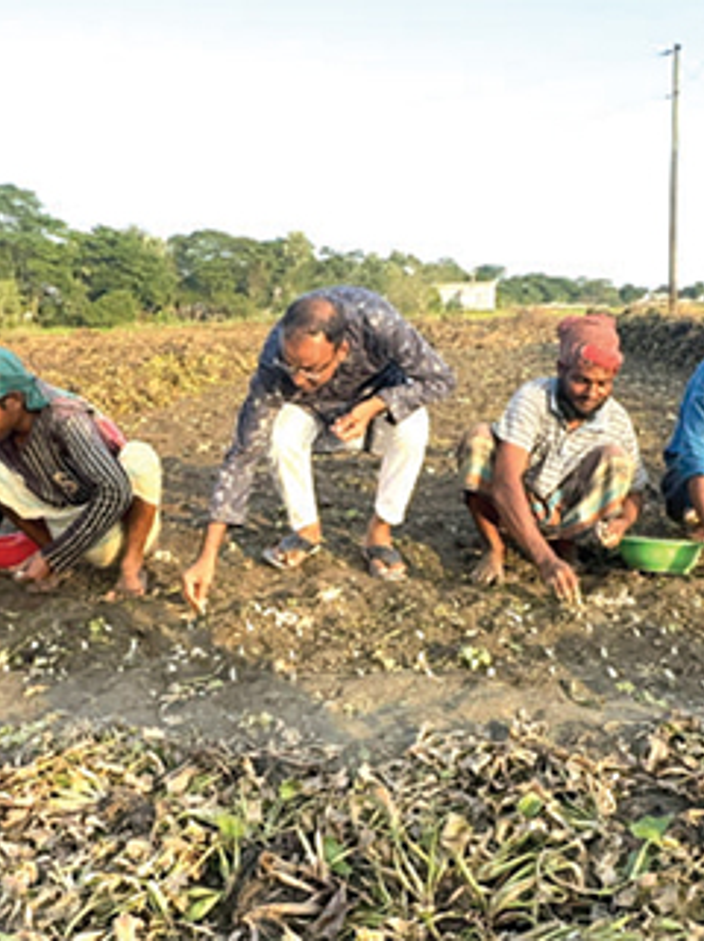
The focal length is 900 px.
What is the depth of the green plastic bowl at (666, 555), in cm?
346.9
